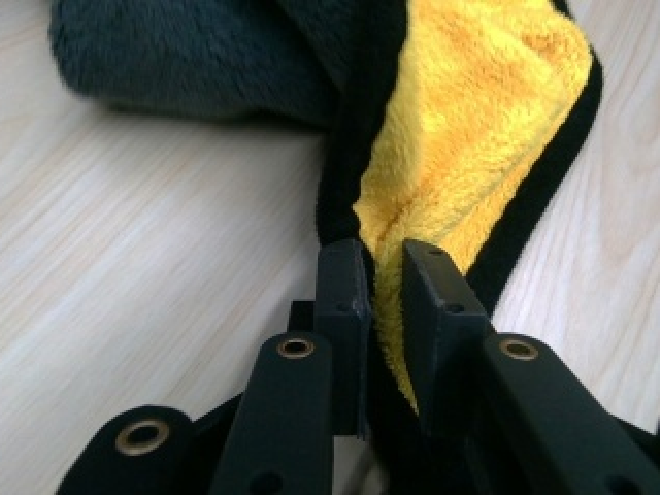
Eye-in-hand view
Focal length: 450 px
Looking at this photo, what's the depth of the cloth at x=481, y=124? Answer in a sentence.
The cloth at x=481, y=124 lies at roughly 10.9 centimeters from the camera.
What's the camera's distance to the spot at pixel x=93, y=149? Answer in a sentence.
Measured from the camera, the spot at pixel x=93, y=149 is 13.0 centimeters away.
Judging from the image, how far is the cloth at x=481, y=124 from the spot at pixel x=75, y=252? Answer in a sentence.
The real-world distance between the cloth at x=481, y=124 and the spot at pixel x=75, y=252 is approximately 10.8 centimeters.
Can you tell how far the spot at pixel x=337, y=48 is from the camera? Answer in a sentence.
The spot at pixel x=337, y=48 lies at roughly 9.7 centimeters from the camera.
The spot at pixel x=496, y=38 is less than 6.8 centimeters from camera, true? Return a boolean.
false
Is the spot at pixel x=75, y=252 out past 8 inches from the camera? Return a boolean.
false
